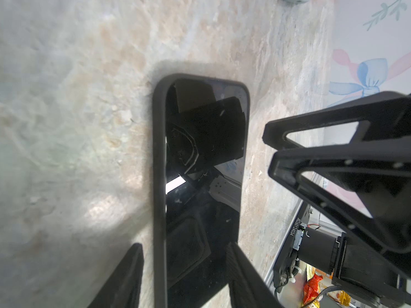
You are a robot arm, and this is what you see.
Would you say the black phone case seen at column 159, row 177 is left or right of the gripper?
left
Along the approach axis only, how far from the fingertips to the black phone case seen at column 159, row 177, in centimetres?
1.9
